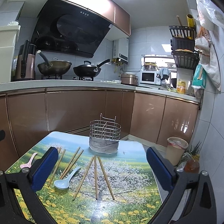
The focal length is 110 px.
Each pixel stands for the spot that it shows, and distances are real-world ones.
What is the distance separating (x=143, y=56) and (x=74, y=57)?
1.319 meters

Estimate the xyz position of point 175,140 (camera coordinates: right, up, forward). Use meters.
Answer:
(0.773, -0.331, 1.076)

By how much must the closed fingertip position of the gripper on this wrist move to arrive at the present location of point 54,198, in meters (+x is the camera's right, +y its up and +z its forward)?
(-0.155, -0.218, 0.074)

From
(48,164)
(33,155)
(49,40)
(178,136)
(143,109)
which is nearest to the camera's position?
(48,164)

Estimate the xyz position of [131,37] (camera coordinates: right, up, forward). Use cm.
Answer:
(44.1, 157.0, 180.4)

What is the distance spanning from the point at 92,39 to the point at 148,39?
1.213 m

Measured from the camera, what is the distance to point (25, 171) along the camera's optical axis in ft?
0.175

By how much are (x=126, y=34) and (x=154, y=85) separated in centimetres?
98.4

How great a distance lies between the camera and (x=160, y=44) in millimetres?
1512

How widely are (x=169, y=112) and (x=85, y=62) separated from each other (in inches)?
44.91

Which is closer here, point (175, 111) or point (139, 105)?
point (175, 111)

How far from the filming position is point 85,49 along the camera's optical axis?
1.174m

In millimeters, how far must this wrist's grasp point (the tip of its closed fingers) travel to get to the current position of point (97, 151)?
385

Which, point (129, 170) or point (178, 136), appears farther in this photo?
point (178, 136)

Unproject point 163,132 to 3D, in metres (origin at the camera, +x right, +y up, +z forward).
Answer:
(0.674, -0.252, 1.240)

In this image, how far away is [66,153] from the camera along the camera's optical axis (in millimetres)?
441

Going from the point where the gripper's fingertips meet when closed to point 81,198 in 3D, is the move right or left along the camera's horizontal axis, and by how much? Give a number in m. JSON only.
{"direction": "left", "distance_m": 0.076}

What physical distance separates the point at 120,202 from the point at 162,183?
262 millimetres

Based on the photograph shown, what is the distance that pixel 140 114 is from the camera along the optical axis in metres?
1.426

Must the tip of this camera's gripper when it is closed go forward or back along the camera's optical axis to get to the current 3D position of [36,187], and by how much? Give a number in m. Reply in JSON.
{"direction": "back", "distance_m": 0.076}

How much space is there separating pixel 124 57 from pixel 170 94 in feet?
3.687

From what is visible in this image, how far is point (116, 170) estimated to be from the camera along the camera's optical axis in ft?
1.231

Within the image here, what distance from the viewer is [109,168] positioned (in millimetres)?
386

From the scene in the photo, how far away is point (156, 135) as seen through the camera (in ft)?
4.281

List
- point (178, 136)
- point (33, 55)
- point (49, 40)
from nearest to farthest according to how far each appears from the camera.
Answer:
point (33, 55) < point (49, 40) < point (178, 136)

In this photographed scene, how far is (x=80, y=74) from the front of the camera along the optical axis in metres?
1.045
